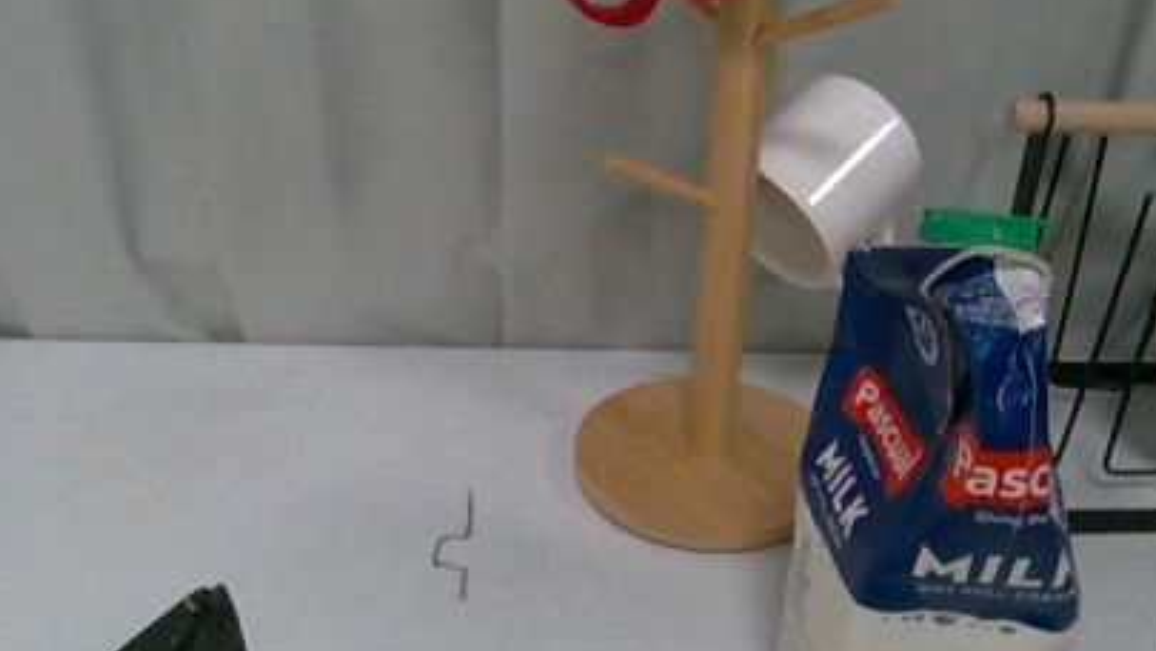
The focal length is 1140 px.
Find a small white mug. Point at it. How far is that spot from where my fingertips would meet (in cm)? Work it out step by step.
Where the fingertips would meet: pixel (682, 601), depth ≈ 10.2 cm
Small white mug: pixel (840, 155), depth ≈ 47.1 cm
Forward = object depth - fingertip depth = 47.1 - 10.2 = 36.9 cm
Right of the fingertips ≈ 9.8 cm
Down from the fingertips ≈ -10.6 cm
Distance = √(forward² + right² + down²) = √(36.9² + 9.8² + (-10.6)²) = 39.6 cm
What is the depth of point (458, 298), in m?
0.60
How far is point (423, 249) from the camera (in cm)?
58.1
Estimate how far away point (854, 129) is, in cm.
47.6
